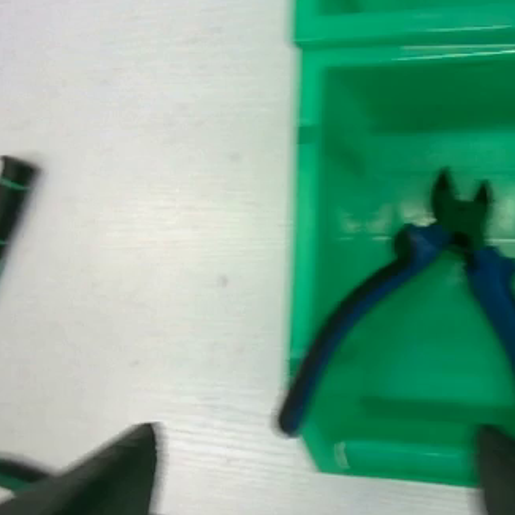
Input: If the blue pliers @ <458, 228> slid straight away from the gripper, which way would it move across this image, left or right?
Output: Right.
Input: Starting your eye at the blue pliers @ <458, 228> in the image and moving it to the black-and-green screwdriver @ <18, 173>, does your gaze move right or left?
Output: Left.
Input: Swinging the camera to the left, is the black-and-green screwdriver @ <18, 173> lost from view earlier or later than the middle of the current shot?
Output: Later.
